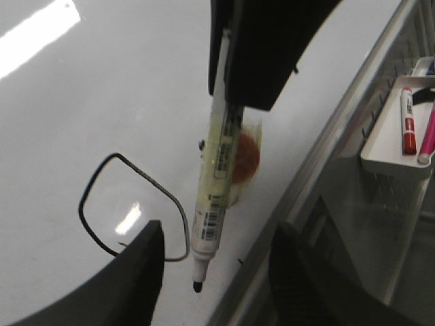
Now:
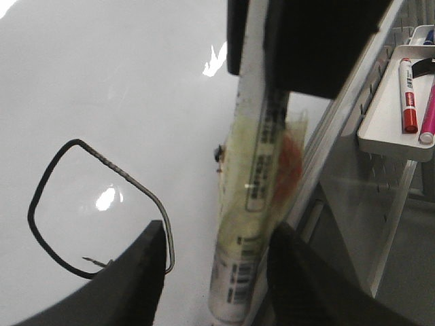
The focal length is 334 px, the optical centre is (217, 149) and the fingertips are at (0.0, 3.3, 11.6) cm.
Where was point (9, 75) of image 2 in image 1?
[66, 103]
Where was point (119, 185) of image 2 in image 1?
[147, 188]
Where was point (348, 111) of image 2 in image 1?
[341, 132]
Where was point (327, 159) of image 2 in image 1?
[322, 172]
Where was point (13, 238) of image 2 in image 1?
[68, 225]
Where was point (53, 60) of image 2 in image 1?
[98, 92]
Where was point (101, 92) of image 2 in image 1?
[133, 116]
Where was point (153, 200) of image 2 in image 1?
[174, 201]
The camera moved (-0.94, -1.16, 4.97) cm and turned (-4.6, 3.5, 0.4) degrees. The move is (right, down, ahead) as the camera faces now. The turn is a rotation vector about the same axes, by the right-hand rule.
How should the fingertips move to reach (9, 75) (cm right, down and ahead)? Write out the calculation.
Same point in image 1: (66, 103)
Lens distortion: small
With the camera's turn undone = (66, 103) rotated by (4.6, -3.5, -0.4) degrees = (38, 75)
Parallax in x = 38 - 9 = 29 px
Pixels from centre = 38 - 217 = -179 px
Depth = (focal length * move right - pixels from centre * move ahead) / parallax = (334 * (-0.94) - (-179) * 4.97) / 29 = (-313.96 - (-889.63)) / 29 = 575.67 / 29 = 19.9 cm
Right of the camera = (x - centre x) * depth / focal length = (9 - 217) * 19.9 / 334 = -12.4 cm
Down from the camera = (y - centre y) * depth / focal length = (75 - 149) * 19.9 / 334 = -4.4 cm
Offset = (right, down, depth) - fingertips = (-12.4, -4.4, 19.9) - (0.0, 3.3, 11.6) = (-12.4, -7.7, 8.3) cm
Is that point where the fingertips would close? no
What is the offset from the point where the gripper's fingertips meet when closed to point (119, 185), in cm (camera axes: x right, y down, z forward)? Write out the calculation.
Same point in image 1: (147, 188)
Lens distortion: small
With the camera's turn undone = (147, 188) rotated by (4.6, -3.5, -0.4) degrees = (126, 162)
Parallax in y = 162 - 185 = -23 px
Pixels from centre = 162 - 149 = 13 px
Depth = (focal length * move down - pixels from centre * move ahead) / parallax = (334 * (-1.16) - 13 * 4.97) / (-23) = (-387.44 - 64.61) / (-23) = -452.05 / (-23) = 19.7 cm
Right of the camera = (x - centre x) * depth / focal length = (119 - 217) * 19.7 / 334 = -5.8 cm
Down from the camera = (y - centre y) * depth / focal length = (185 - 149) * 19.7 / 334 = 2.1 cm
Offset = (right, down, depth) - fingertips = (-5.8, 2.1, 19.7) - (0.0, 3.3, 11.6) = (-5.8, -1.2, 8.1) cm
Is that point where the fingertips would close? no
